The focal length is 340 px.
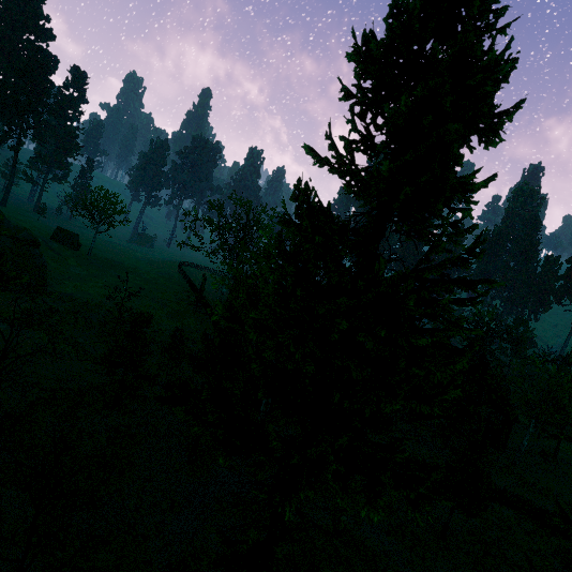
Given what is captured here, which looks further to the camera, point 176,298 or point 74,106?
point 74,106

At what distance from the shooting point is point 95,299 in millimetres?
36909

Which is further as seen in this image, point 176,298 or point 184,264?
point 184,264

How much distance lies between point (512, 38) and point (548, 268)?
87.0 meters

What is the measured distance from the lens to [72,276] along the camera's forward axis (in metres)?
41.1

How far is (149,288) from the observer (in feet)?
162

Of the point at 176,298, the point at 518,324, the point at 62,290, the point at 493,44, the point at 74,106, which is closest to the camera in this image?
the point at 493,44

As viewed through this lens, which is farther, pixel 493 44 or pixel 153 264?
pixel 153 264

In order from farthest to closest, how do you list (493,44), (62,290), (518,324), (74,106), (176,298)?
(74,106), (518,324), (176,298), (62,290), (493,44)

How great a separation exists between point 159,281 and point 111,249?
79.1 feet

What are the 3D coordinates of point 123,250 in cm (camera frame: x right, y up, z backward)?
(-3554, 801, -7696)

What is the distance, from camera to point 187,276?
64884 millimetres

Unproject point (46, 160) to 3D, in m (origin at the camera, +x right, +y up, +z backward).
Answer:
(-53.51, 28.32, -78.83)

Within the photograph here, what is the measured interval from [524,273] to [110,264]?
85.2 metres

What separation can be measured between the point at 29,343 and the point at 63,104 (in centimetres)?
7227

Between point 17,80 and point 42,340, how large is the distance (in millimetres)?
65354

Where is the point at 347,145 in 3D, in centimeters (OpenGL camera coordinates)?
(182, 418, -996)

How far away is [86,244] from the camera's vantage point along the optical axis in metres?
65.5

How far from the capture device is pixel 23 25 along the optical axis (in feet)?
223

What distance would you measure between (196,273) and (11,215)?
1278 inches

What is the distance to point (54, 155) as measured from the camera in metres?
77.1

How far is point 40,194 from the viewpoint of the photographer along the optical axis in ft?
257

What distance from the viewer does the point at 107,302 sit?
37.6 metres
